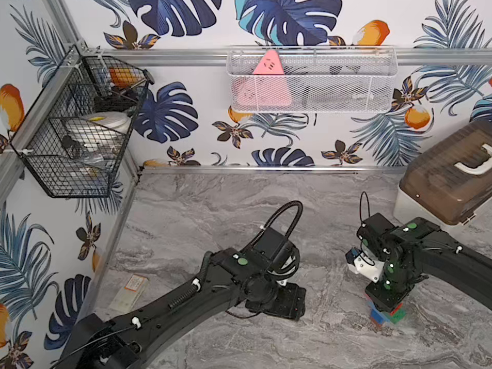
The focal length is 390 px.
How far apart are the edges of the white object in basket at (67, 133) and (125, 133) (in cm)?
11.9
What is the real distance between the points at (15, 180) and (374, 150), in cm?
93.8
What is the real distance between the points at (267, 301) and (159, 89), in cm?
68.9
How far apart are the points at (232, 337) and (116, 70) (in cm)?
71.3
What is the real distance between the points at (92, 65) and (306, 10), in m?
0.536
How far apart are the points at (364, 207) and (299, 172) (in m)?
0.262
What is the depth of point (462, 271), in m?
0.553
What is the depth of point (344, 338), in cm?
89.9
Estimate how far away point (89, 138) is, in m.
0.830
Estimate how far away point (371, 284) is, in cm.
78.2
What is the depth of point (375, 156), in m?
1.256
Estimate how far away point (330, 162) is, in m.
1.261
